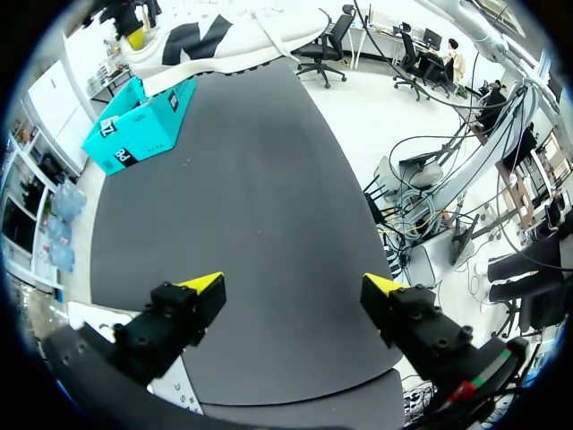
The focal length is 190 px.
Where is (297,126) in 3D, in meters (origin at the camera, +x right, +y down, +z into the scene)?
(0.017, -0.206, 0.432)

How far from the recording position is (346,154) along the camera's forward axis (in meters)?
1.412

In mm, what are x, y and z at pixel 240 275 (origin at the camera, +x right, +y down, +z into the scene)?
(-81, 104, 284)

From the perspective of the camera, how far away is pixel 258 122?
1.442ft

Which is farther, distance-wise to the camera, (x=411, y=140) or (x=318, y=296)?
(x=411, y=140)

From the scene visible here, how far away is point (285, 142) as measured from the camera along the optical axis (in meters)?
0.406

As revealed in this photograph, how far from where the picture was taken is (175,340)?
4.5 centimetres

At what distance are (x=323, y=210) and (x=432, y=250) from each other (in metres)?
0.772

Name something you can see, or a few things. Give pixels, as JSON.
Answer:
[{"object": "hanging sneaker", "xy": [224, 36]}]

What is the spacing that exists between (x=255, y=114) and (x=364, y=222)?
1.263 feet

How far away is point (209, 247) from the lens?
30.3 centimetres

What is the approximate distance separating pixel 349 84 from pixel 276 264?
2504 millimetres

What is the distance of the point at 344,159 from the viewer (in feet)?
1.271

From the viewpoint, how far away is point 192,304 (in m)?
0.064

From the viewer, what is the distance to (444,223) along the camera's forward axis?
0.847 m

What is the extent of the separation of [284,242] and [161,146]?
396 mm

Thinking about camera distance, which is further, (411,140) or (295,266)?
(411,140)

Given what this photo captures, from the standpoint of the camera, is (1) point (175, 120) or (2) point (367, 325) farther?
(1) point (175, 120)
